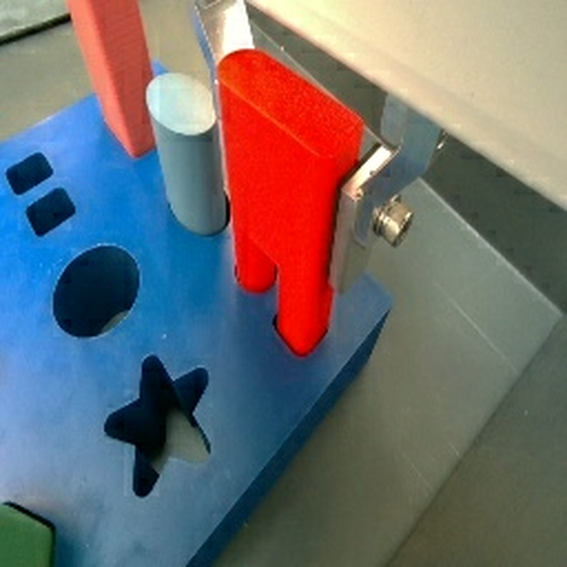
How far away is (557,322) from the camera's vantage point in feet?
0.762

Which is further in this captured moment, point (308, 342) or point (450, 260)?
point (450, 260)

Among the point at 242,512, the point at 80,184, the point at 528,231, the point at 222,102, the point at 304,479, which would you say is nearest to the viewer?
the point at 222,102

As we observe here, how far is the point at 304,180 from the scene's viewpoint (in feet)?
0.352

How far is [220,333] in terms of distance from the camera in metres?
0.167

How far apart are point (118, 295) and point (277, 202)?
0.440ft

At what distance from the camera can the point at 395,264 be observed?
0.821 feet

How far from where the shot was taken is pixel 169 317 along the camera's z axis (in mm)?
170

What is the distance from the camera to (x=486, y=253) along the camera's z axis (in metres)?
0.257

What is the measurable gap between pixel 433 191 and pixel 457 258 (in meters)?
0.052

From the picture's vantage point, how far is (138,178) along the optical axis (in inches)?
8.38

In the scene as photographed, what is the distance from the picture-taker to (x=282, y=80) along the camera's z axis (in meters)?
0.115

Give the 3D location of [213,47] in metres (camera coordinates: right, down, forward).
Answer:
(-0.022, -0.062, 0.120)

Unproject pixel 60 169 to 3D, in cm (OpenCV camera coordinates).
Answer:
(-13.5, -5.4, 21.4)

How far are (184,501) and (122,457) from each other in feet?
0.099

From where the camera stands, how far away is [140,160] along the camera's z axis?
221 mm

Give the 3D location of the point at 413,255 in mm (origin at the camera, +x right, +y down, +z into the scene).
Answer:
(101, -15, 255)

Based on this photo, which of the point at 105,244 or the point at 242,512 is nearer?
the point at 242,512

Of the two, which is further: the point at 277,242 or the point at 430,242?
the point at 430,242

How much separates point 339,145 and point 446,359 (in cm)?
16.2

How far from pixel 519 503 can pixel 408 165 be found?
0.454 ft

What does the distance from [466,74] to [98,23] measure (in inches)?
7.52

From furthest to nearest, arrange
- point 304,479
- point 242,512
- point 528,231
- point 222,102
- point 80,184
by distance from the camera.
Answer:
point 528,231 → point 80,184 → point 304,479 → point 242,512 → point 222,102
